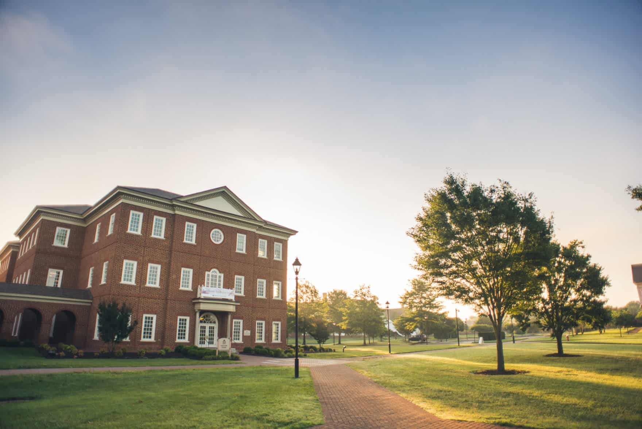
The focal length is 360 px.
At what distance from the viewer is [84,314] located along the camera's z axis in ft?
97.0

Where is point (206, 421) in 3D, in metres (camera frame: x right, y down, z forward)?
(-2.81, 5.07, 8.86)

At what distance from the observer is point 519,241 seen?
19.4 meters

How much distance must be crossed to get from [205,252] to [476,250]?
23.6 m

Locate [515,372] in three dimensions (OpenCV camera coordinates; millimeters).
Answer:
(9532, 7751, 17719)

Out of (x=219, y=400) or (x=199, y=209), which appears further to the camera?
(x=199, y=209)

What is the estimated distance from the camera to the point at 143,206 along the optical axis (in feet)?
98.9

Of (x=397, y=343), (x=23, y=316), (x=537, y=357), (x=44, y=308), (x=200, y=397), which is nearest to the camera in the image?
(x=200, y=397)

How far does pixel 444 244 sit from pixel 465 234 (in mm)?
1224

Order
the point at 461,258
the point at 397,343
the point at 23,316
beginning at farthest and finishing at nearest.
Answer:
the point at 397,343
the point at 23,316
the point at 461,258

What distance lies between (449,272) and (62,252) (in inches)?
1365

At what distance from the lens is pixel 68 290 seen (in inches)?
1180

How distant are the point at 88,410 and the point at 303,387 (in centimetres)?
726

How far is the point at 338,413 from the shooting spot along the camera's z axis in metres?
10.2

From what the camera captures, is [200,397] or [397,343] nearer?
[200,397]

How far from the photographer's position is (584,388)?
12445 millimetres

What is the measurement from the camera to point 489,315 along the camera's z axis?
2061cm

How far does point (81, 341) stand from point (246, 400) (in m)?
25.0

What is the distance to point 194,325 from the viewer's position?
31.0 meters

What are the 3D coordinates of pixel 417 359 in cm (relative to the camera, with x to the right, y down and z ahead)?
(723, 1082, 2705)

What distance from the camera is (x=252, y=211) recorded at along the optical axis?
1463 inches

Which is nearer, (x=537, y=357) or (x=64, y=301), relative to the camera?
(x=537, y=357)

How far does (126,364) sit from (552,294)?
27.6 m
